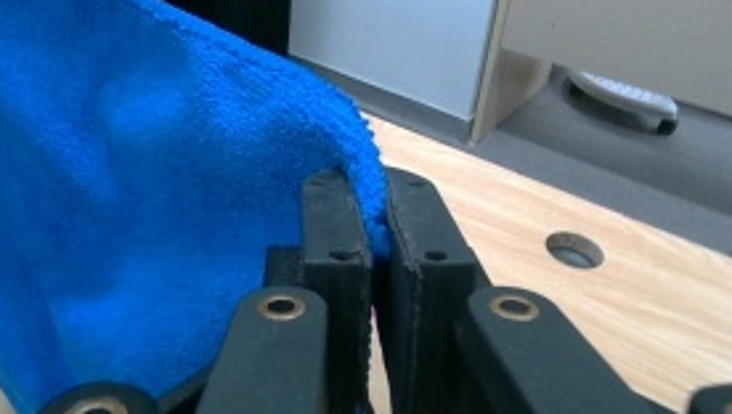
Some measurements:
Between the spot at pixel (x=19, y=80) and the spot at pixel (x=510, y=72), the one more in the foreground is the spot at pixel (x=19, y=80).
The direct distance between the spot at pixel (x=674, y=126) and the spot at pixel (x=258, y=43) works out to 1.43 metres.
In camera coordinates, the spot at pixel (x=486, y=11) has a depth of 1.64 metres.
In camera coordinates, the spot at pixel (x=3, y=94) has a depth of 0.18 metres.
From the look of it, the spot at pixel (x=258, y=43) is 2.02 metres from the camera.
In camera coordinates, the spot at pixel (x=674, y=126) has a depth of 1.97 metres.
The spot at pixel (x=648, y=14) appears at a camera distance of 1.45 metres.
In the real scene, the spot at pixel (x=19, y=80) and the spot at pixel (x=510, y=72) are separated by 1.81 metres, point to point.
